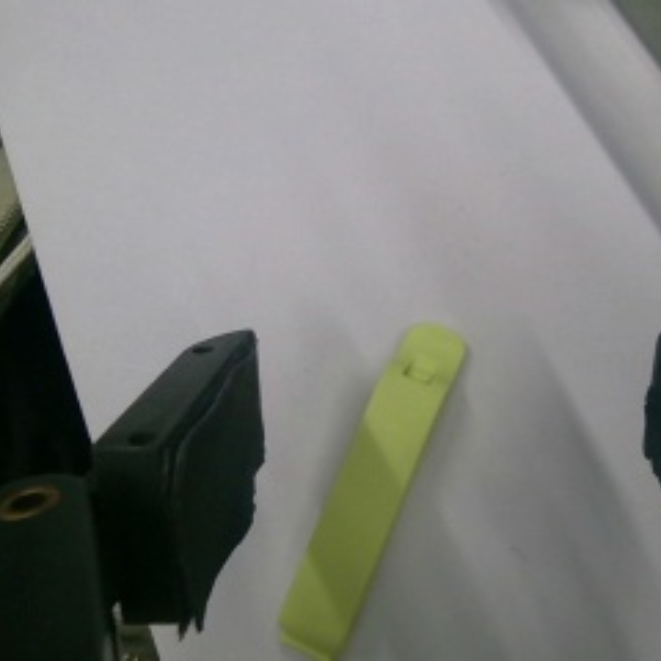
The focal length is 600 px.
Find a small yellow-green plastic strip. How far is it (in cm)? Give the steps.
Position in the image: (375, 483)
Opposite edges: (336, 475), (404, 503)
Apparent span = √((404 - 336)² + (503 - 475)²) = 74 px
Actual span ≈ 1.5 cm
Depth = focal length × actual span / apparent span = 600 × 1.5 / 74 = 12.2 cm
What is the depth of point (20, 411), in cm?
17.9
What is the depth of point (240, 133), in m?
0.147
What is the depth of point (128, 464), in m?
0.063
